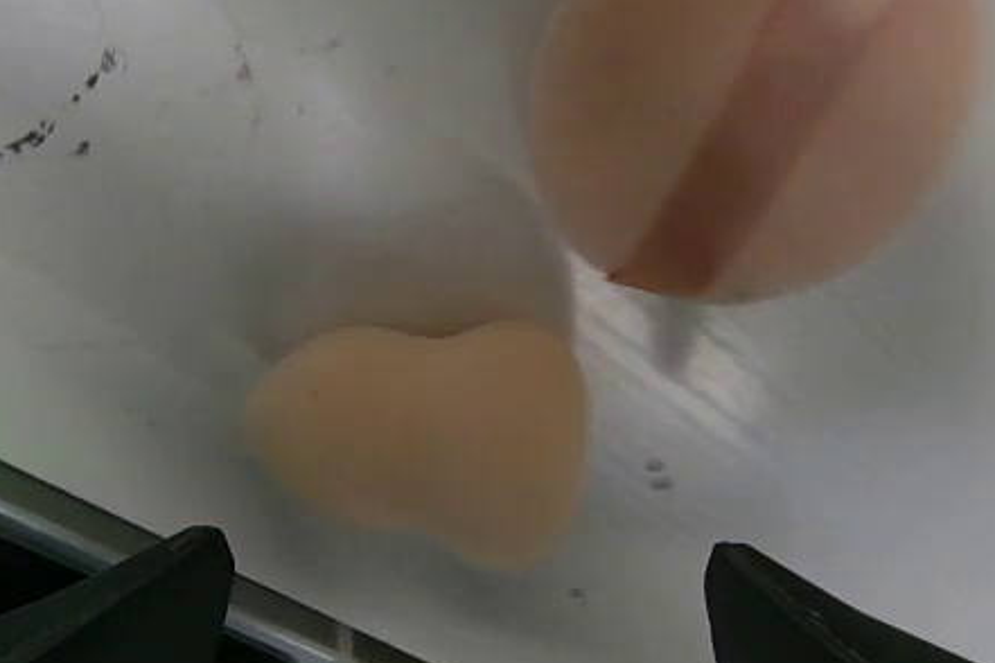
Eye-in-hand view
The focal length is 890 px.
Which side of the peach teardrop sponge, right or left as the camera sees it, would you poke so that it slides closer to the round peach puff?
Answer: Left
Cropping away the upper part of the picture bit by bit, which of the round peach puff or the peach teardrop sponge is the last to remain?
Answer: The peach teardrop sponge
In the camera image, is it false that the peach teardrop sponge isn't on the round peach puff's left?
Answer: Yes
